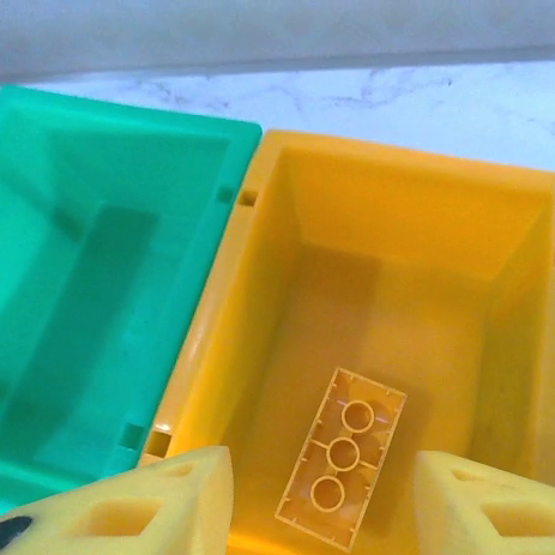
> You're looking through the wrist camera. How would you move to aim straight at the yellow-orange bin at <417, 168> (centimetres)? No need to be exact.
3 cm to the right, 4 cm up
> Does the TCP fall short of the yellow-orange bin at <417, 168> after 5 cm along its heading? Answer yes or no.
Yes
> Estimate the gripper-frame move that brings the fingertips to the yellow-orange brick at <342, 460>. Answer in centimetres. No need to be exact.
1 cm to the right, 7 cm down, 7 cm forward
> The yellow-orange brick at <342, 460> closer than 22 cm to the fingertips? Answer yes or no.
Yes
